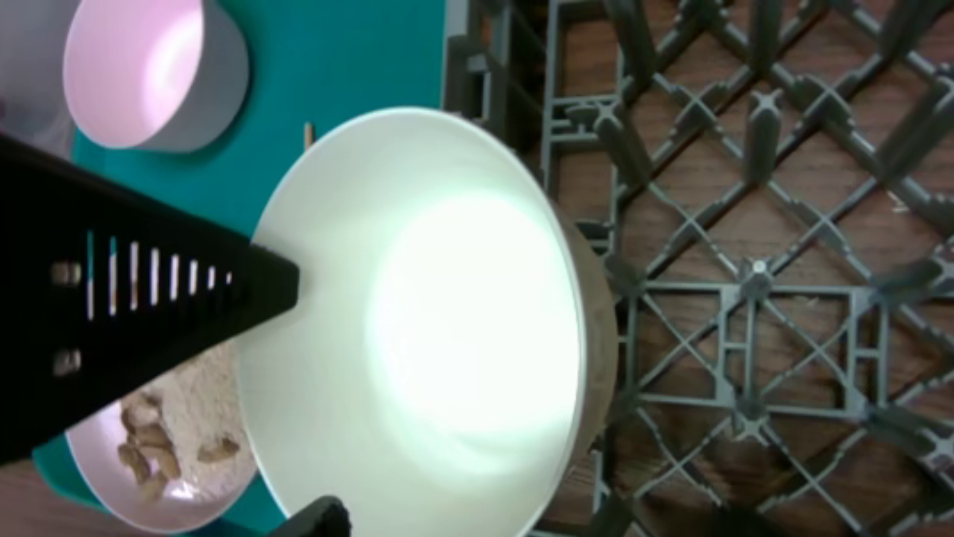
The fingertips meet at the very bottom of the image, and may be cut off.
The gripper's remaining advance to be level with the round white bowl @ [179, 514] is 205 mm.
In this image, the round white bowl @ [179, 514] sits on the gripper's left.
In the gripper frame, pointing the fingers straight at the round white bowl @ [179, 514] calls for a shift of 222 mm to the left and 192 mm down.
